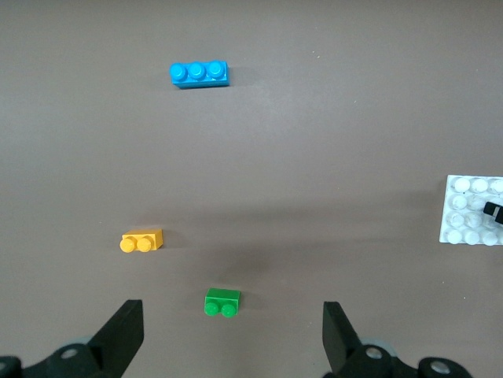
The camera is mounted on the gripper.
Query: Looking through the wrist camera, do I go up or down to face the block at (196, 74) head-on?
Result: Up.
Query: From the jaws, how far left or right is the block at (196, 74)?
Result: Left 83 millimeters.
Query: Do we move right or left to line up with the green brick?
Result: Left.
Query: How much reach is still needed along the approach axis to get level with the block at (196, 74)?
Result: Around 351 millimeters.
